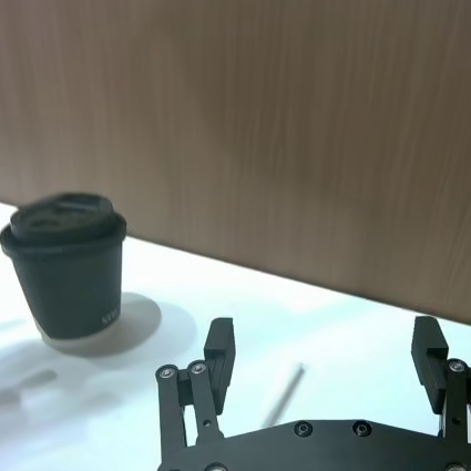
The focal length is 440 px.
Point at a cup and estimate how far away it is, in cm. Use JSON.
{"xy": [62, 241], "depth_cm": 30.3}
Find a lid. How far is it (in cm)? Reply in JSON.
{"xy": [64, 218], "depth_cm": 32.2}
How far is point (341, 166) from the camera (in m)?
0.416
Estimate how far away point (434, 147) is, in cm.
37.9
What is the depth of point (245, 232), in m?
0.482
